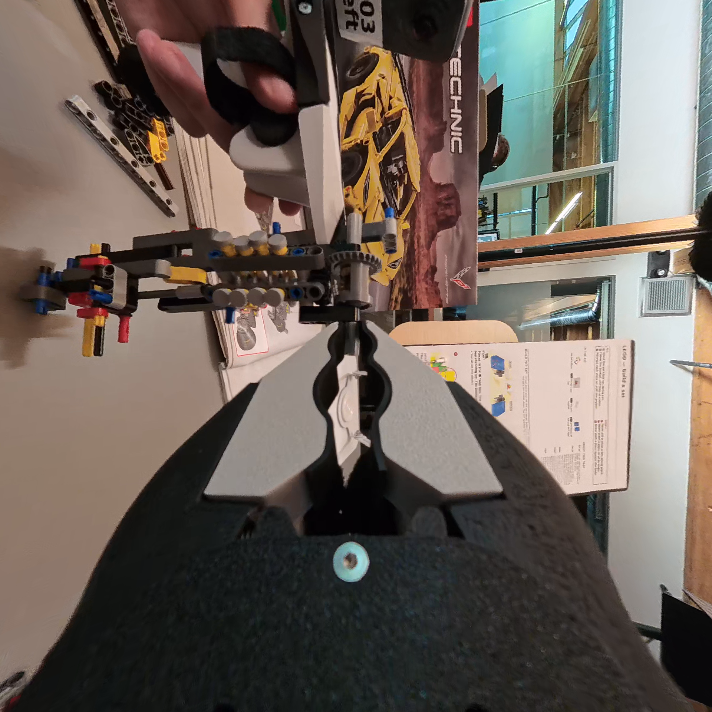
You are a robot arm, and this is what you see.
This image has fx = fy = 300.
Measured point to point, the light-grey perforated beam at column 119, row 154 and the spot at column 492, row 695 are 0.326m apart.
Measured point to point, the spot at column 539, row 305 and the spot at column 174, row 76 are 4.144m apart.
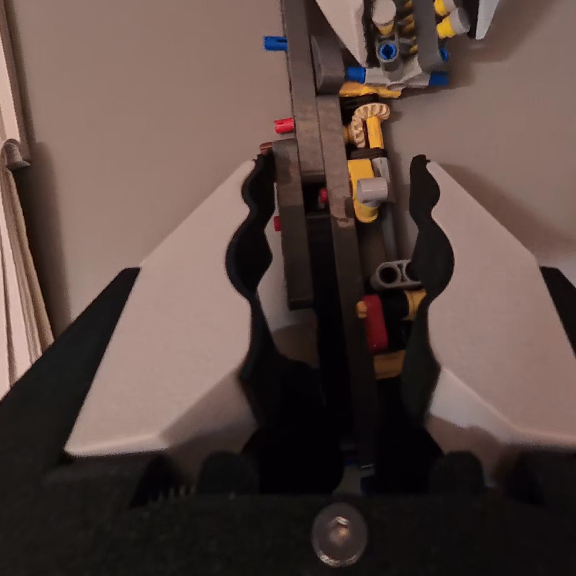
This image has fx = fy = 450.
Measured point to point, the chassis at column 321, row 205 and the spot at column 355, row 399 are 0.062m apart.
Measured point to point, the spot at column 62, row 355 and the spot at column 4, row 245 are 0.105m apart.
